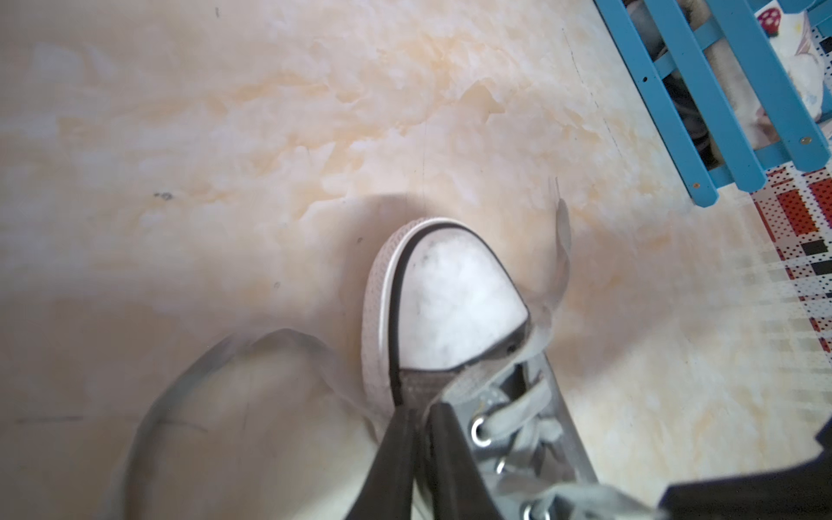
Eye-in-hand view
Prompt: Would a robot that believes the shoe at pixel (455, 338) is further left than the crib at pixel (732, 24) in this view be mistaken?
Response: No.

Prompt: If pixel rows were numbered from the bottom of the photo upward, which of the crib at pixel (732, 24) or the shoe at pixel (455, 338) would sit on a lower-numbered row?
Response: The shoe.

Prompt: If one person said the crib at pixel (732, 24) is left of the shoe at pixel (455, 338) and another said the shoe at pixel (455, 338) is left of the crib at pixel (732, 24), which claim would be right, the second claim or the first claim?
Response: The second claim.

